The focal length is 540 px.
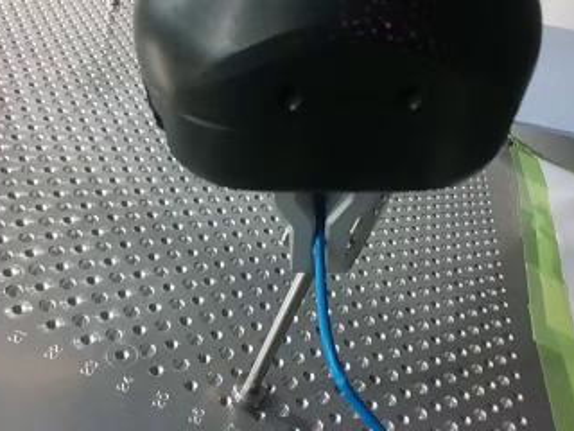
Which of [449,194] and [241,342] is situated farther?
[449,194]

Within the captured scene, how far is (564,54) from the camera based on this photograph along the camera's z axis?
3.316 feet

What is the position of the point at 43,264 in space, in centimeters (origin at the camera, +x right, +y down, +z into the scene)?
(-14.3, 2.9, 31.9)

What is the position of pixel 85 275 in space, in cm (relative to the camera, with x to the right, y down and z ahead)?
(-12.0, 3.6, 32.2)

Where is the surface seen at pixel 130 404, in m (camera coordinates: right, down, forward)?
(-0.077, 0.093, 0.265)

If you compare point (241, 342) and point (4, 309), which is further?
point (241, 342)

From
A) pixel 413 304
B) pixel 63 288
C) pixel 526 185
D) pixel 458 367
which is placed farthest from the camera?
pixel 526 185

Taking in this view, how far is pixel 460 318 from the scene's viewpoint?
414 mm

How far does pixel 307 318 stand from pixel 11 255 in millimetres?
186

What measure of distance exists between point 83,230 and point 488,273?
0.339 meters

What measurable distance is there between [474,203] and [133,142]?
35.8 cm

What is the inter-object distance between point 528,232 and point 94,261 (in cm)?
44.5

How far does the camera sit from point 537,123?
2.569 ft

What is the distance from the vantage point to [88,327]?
294 millimetres

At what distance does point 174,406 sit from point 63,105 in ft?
1.004

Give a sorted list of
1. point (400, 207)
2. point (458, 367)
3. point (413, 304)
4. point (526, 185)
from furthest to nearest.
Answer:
point (526, 185) → point (400, 207) → point (413, 304) → point (458, 367)

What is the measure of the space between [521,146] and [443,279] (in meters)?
0.440

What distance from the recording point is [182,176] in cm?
44.2

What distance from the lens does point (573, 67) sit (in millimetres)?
968

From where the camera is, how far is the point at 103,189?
0.394m

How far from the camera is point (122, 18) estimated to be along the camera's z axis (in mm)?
674

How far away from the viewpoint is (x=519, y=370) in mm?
390

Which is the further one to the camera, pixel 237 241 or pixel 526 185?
pixel 526 185
